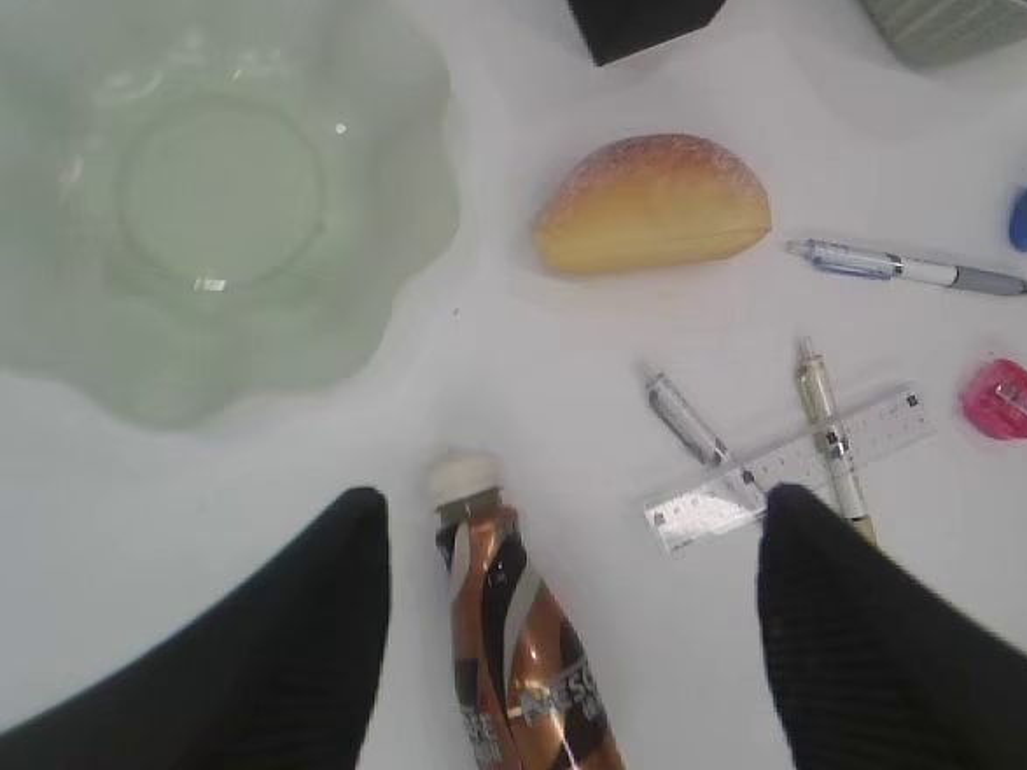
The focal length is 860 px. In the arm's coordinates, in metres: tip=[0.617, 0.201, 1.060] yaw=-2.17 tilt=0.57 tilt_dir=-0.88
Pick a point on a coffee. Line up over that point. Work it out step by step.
Coffee: pixel (527, 667)
Where the gripper would land: (459, 500)
Gap right in the image ≈ 0.029 m
Gap up in the image ≈ -0.065 m
Image right, in the arm's axes = (cos(yaw), sin(yaw)) = (cos(-2.17), sin(-2.17)) = (-0.564, -0.826)
Image up, in the arm's axes = (-sin(yaw), cos(yaw)) = (0.826, -0.564)
Move = gap right · image right + gap up · image up = 0.029 · (-0.564, -0.826) + (-0.065) · (0.826, -0.564) = (-0.070, 0.013) m
Target = tip + move = (0.617, 0.201) + (-0.070, 0.013) = (0.547, 0.214) m
Length of the move = √((-0.070)² + 0.013²) = 0.071 m
Already lined up (within 0.02 m)? 0.071 ≥ 0.02, so no
